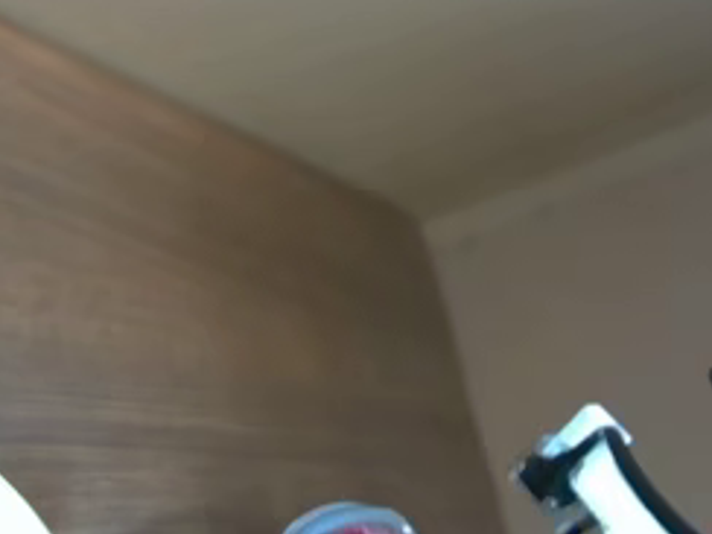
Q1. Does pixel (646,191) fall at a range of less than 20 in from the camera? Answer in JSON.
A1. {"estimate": false}

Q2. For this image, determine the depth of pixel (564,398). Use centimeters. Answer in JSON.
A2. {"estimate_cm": 89.9}

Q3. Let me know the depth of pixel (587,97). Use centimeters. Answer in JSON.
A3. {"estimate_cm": 79.0}

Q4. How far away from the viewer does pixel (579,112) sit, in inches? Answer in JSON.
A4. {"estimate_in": 31.9}

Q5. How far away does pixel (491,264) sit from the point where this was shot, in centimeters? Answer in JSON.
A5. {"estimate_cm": 94.7}

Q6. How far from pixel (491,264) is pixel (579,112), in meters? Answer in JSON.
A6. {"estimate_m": 0.190}

